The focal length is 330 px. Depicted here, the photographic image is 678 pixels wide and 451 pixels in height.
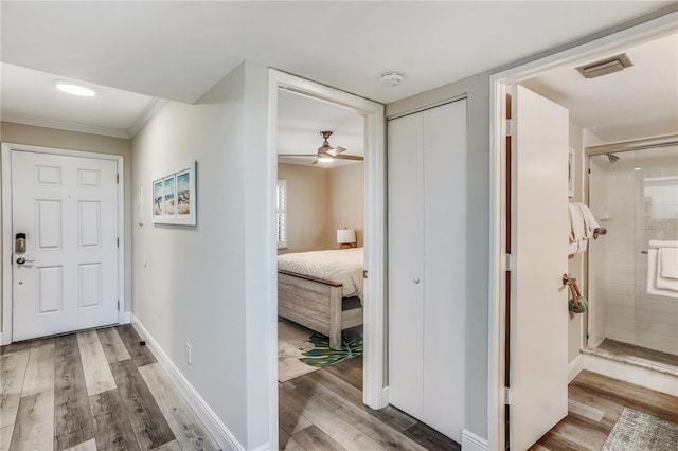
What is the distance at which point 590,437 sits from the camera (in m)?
2.05

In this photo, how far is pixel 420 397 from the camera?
2.20m

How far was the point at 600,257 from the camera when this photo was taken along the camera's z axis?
10.7 ft

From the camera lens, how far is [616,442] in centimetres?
202

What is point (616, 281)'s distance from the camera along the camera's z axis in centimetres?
331

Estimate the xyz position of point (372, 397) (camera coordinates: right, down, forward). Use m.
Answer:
(0.24, 1.21, 2.36)

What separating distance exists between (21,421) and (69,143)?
9.27 feet

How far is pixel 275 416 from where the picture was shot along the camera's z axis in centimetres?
185

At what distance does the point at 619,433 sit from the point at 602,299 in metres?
1.59

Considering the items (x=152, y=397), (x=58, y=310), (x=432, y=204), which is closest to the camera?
(x=432, y=204)

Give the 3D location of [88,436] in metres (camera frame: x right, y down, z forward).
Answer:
(-1.54, 1.30, 2.05)

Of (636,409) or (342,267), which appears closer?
(636,409)

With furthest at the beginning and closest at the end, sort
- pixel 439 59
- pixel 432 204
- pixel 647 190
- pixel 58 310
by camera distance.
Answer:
1. pixel 58 310
2. pixel 647 190
3. pixel 432 204
4. pixel 439 59

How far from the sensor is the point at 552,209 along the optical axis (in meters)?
2.05

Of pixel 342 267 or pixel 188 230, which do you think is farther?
pixel 342 267

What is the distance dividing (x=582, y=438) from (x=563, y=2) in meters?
2.37

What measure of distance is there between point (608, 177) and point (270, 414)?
12.1ft

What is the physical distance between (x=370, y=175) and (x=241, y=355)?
1388 millimetres

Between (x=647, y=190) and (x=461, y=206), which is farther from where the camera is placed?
(x=647, y=190)

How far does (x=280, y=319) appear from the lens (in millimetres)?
4457

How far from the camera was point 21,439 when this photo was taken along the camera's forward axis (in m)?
2.00

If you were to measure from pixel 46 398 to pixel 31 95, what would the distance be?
243 centimetres

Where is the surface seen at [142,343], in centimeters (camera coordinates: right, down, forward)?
(-205, 123, 349)
